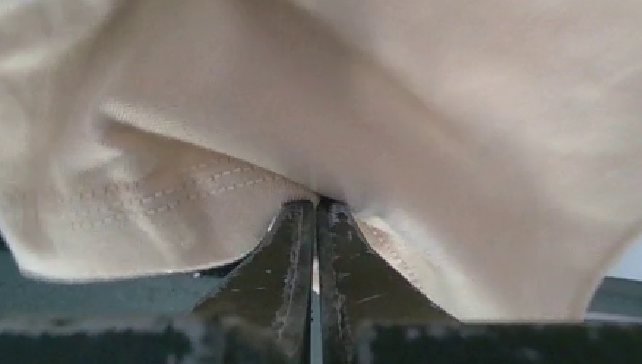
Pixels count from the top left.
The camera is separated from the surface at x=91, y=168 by 149 mm.
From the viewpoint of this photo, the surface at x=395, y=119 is 150 mm away.
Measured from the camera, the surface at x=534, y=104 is 152 mm away.
